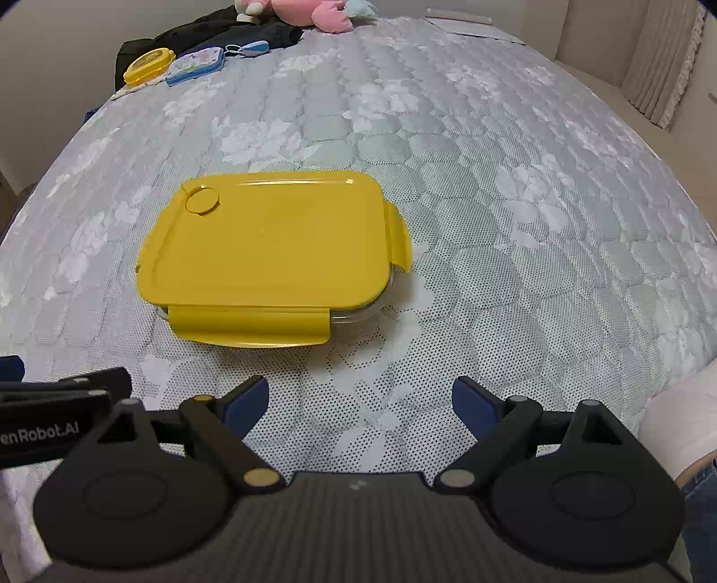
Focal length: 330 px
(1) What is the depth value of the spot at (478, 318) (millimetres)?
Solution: Approximately 272 millimetres.
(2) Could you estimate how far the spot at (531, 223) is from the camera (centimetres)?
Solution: Depth: 32.9 centimetres.
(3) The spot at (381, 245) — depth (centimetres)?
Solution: It's roughly 23.2 centimetres from the lens.
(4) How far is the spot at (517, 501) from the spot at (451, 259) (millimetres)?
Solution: Roughly 275 millimetres in a straight line.
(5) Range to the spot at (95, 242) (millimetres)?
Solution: 328 millimetres.
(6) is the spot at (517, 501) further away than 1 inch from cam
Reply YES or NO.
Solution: YES
